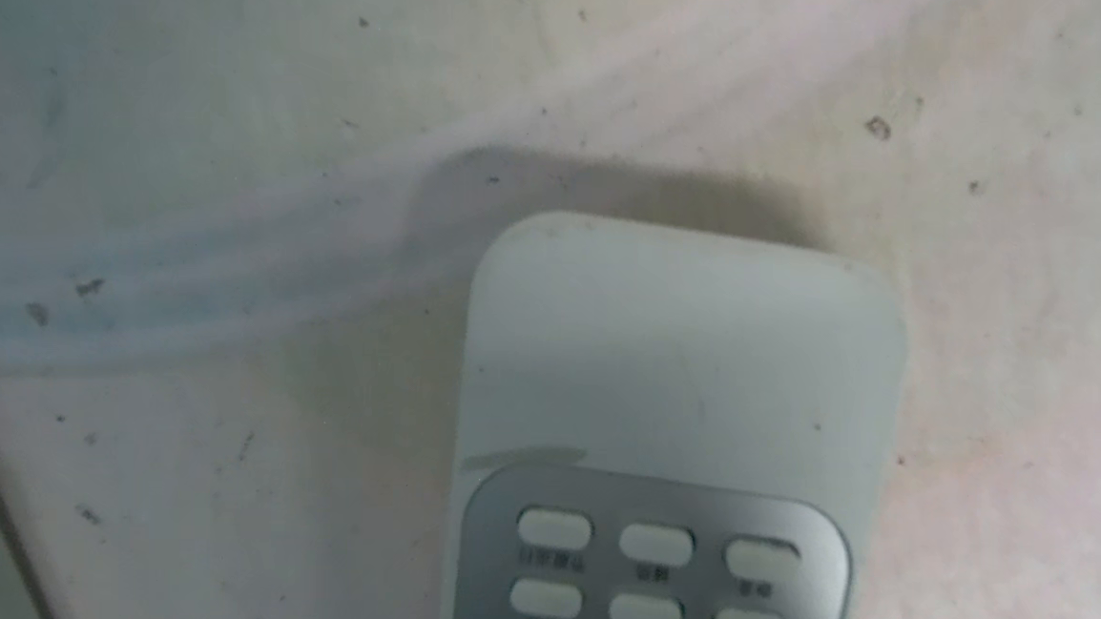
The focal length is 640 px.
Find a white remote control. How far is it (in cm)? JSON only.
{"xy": [678, 389], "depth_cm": 8.1}
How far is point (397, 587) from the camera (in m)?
0.10
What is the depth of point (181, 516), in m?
0.10
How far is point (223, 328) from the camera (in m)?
0.10
